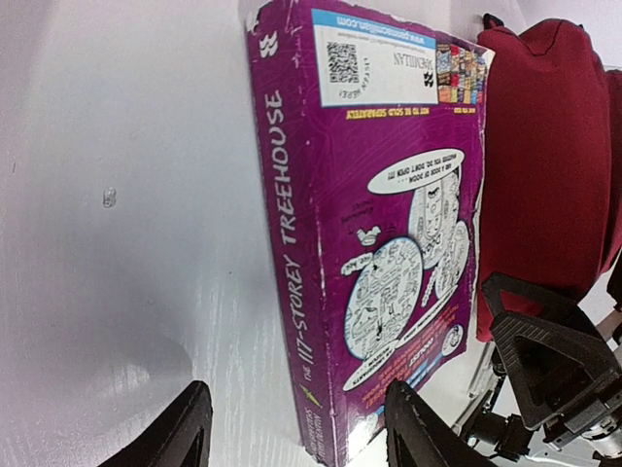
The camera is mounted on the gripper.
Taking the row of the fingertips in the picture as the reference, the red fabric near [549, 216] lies above it.
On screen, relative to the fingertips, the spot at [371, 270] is higher.
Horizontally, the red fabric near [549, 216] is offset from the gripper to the right.
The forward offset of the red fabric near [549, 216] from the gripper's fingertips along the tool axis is 0.111 meters.
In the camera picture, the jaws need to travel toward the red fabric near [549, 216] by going up.
